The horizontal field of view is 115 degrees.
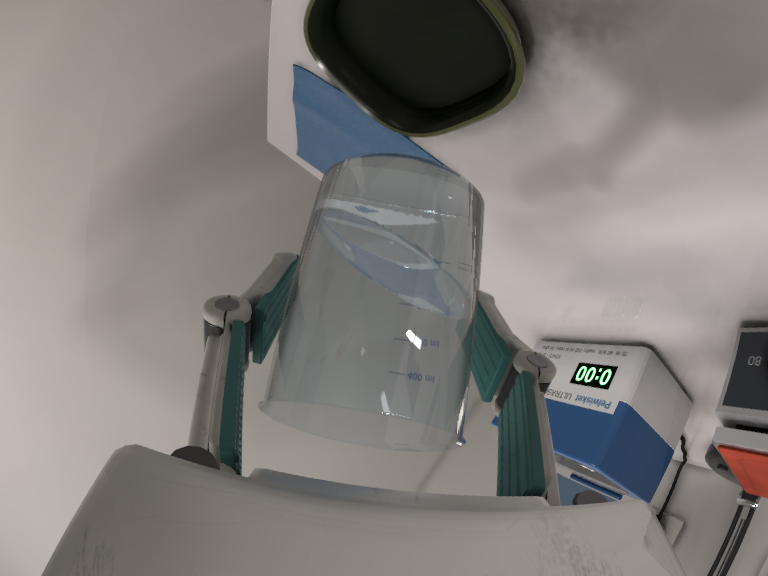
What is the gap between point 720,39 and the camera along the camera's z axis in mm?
69

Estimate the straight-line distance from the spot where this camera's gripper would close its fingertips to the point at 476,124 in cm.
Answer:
11.1

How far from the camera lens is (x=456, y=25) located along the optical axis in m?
0.134

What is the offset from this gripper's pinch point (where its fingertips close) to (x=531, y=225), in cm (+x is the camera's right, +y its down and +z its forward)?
(9.8, -5.1, 6.4)

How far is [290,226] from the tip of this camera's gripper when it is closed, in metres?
0.868

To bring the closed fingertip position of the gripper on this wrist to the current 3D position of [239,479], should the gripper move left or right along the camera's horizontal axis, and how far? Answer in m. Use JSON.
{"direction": "left", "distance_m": 0.019}

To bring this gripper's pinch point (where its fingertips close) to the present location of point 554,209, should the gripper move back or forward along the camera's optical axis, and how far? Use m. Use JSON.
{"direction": "forward", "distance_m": 0.035}

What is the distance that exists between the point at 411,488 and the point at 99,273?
1076 mm

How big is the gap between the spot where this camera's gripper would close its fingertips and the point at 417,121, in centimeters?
10.5

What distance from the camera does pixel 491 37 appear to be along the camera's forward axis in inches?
5.12

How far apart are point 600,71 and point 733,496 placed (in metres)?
0.605

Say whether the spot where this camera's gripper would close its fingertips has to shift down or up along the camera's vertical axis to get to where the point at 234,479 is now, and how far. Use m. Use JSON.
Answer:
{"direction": "down", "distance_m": 0.018}

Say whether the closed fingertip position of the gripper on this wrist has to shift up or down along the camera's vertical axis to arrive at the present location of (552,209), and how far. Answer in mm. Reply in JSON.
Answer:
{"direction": "up", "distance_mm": 56}

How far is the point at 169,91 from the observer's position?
905mm

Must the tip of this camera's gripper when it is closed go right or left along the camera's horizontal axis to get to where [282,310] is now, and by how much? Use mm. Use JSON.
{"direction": "left", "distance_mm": 41}

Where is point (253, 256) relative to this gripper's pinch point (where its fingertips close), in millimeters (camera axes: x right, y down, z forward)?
(-339, -92, 781)

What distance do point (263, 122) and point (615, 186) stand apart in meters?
1.032

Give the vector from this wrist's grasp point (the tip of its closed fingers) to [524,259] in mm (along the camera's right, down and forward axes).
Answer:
(109, -31, 107)

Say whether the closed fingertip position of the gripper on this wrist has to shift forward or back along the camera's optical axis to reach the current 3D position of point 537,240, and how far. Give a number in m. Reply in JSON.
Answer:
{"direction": "forward", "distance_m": 0.074}

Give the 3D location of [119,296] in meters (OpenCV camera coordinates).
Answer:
(-0.700, 0.022, 0.840)
